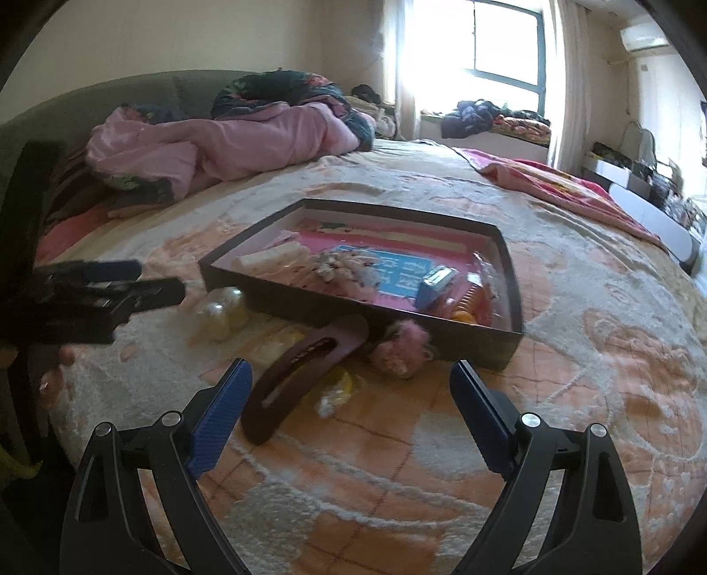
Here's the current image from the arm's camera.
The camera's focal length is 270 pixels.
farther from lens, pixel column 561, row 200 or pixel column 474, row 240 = pixel column 561, row 200
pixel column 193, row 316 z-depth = 0.230 m
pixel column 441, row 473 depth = 0.116 m
